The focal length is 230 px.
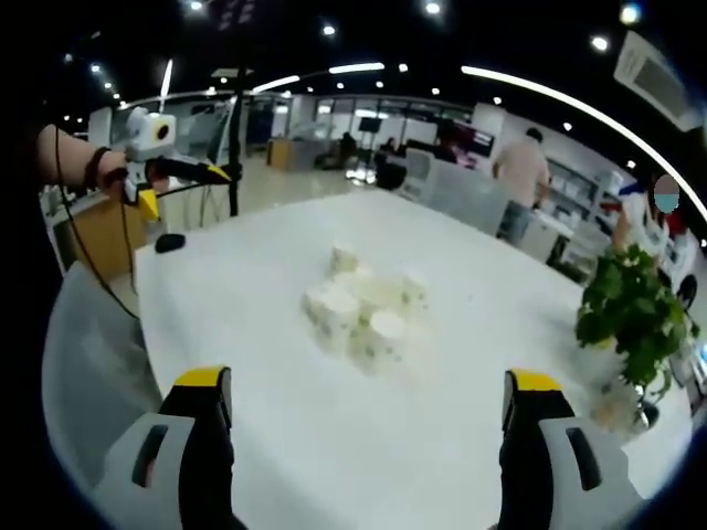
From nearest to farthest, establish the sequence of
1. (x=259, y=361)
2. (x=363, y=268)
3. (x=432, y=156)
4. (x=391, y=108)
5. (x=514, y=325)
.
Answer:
(x=259, y=361) < (x=363, y=268) < (x=514, y=325) < (x=432, y=156) < (x=391, y=108)

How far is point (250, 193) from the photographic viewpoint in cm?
334.7

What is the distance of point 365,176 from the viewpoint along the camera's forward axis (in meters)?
4.98

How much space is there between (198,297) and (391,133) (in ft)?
18.73

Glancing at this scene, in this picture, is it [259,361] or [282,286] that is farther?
[282,286]

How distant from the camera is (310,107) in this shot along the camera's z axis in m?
4.91

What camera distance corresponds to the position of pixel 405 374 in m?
0.32

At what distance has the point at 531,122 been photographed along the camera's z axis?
3256 millimetres

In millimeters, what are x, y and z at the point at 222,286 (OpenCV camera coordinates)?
(-283, 34, 403)

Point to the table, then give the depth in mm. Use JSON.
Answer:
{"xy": [365, 465], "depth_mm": 197}

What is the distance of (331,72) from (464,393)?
5.64 m

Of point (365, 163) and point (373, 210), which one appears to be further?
point (365, 163)

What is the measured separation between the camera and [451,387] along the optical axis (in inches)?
12.13

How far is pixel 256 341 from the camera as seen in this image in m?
0.32

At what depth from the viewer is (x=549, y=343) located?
41.1 cm

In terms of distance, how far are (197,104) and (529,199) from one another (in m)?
6.61

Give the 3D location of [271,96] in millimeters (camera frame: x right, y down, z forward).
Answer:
(-2403, -4406, 4426)

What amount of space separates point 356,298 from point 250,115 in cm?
642.3
